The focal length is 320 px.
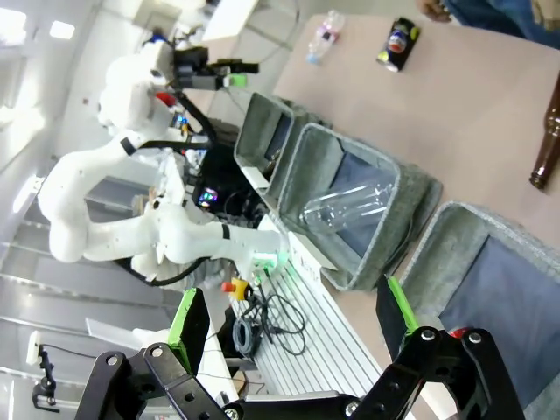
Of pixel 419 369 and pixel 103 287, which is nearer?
pixel 419 369

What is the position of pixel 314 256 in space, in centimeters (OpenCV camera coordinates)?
(5.6, 7.5, 57.5)

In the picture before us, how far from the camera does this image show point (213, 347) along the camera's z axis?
106.2 cm

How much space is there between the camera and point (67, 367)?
231.5 cm

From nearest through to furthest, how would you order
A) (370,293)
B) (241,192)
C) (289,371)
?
(370,293) → (289,371) → (241,192)

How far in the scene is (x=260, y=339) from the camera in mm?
1043

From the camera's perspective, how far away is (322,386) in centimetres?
75.0

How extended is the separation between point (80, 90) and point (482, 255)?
19.614 ft

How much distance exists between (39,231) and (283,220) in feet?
14.531

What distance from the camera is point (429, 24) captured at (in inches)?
21.22

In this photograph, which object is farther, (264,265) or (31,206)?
(31,206)

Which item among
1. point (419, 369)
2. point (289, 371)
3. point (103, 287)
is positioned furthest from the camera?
point (103, 287)

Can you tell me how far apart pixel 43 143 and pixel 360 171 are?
5.511 m

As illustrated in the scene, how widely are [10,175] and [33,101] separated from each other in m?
1.107

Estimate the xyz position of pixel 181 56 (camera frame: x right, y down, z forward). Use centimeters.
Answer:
(-21.2, -33.0, 57.9)

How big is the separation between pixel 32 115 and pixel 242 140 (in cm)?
450.6

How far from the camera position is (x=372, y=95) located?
2.140 feet

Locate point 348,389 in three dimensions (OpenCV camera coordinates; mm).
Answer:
(155, 415, 671)

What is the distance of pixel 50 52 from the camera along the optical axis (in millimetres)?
3273

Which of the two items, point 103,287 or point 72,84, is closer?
point 103,287

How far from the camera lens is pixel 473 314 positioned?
373 mm

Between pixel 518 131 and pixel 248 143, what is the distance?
78.0 cm

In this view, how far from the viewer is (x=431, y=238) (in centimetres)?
37.3
